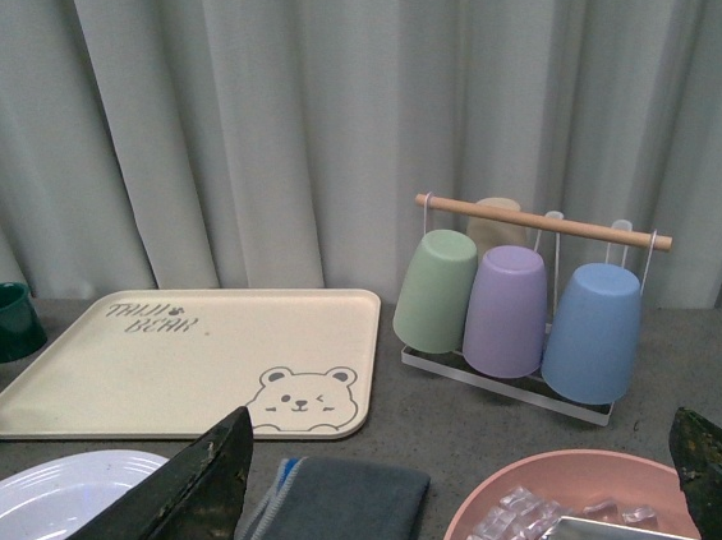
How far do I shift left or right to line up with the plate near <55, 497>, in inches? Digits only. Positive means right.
-11.4

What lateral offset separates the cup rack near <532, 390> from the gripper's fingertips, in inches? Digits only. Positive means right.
4.4

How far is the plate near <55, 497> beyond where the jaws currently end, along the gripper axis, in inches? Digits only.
7.6

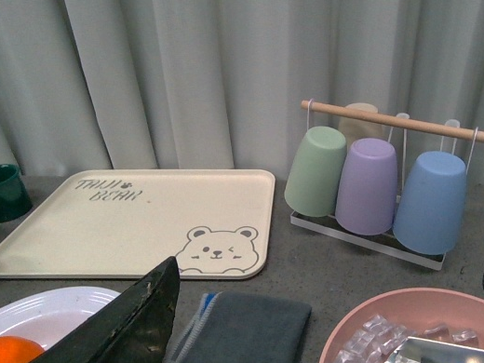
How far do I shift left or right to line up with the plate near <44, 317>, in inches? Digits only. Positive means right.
-11.1

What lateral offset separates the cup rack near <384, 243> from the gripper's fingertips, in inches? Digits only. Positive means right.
4.5

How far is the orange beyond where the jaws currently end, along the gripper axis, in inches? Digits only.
5.2

